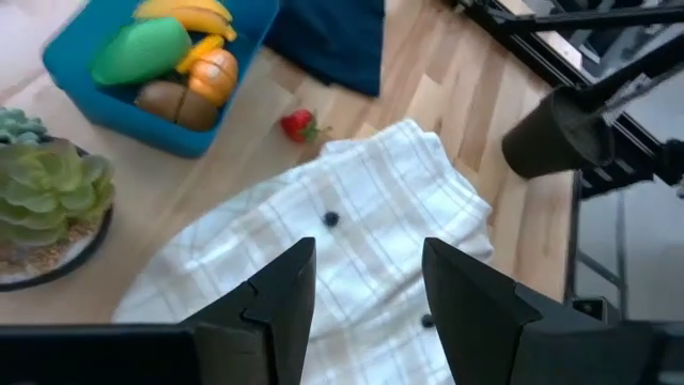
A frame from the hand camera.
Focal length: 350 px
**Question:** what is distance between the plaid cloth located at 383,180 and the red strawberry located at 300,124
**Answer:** 108 mm

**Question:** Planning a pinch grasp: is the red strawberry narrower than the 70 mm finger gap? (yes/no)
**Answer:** yes

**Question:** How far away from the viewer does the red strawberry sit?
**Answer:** 356 mm

